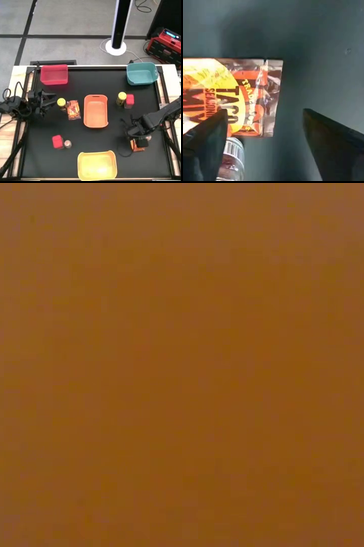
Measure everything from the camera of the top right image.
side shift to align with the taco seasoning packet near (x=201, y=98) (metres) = 0.06 left
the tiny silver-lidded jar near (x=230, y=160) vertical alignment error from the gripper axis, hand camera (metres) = 0.05 down
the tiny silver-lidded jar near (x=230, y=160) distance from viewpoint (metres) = 0.14
